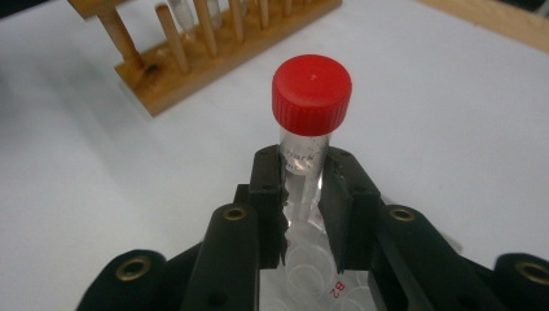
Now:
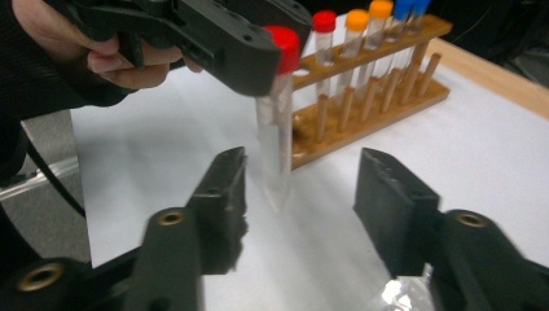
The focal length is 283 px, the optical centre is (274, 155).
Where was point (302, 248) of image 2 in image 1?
[167, 203]
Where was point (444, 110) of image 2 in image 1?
[338, 18]
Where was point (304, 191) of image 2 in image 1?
[173, 135]
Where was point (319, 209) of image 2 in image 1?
[190, 153]
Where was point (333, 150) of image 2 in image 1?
[209, 82]
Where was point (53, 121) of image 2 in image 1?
out of view
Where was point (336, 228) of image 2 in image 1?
[209, 172]
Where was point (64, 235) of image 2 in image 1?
out of view
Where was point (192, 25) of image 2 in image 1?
moved
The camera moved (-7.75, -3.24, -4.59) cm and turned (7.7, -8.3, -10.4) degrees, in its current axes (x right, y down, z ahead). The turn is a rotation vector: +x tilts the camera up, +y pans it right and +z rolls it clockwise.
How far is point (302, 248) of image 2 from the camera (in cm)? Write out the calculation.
Same point in image 1: (167, 203)
Lens distortion: small
Corrected for the turn = (167, 203) rotated by (-7.7, 8.3, 10.4) degrees = (199, 224)
Shift in x = 199 - 302 = -103 px
Pixels from centre = 199 - 274 = -75 px
Depth = (focal length · move right - pixels from centre · move ahead) / shift = (283 · (-7.75) - (-75) · (-4.59)) / (-103) = (-2193.25 - 344.25) / (-103) = -2537.5 / (-103) = 24.6 cm
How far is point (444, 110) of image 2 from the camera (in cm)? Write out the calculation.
Same point in image 1: (338, 18)
Lens distortion: small
Corrected for the turn = (338, 18) rotated by (-7.7, 8.3, 10.4) degrees = (399, 74)
Shift in x = 399 - 444 = -45 px
Pixels from centre = 399 - 274 = 125 px
Depth = (focal length · move right - pixels from centre · move ahead) / shift = (283 · (-7.75) - 125 · (-4.59)) / (-45) = (-2193.25 - (-573.75)) / (-45) = -1619.5 / (-45) = 36.0 cm
